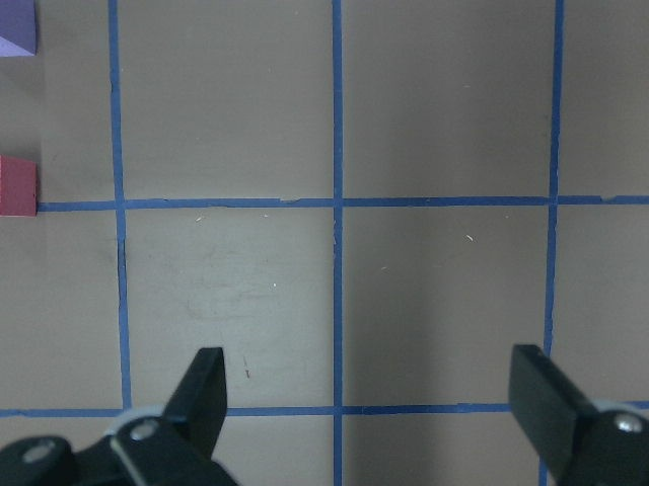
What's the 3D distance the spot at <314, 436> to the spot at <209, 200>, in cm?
28.9 cm

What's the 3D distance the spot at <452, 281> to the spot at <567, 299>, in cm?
13.1 cm

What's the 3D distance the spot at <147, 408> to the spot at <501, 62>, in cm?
54.5 cm

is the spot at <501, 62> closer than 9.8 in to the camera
no

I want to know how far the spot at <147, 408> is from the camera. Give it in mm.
532 mm

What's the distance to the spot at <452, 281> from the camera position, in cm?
52.5 cm

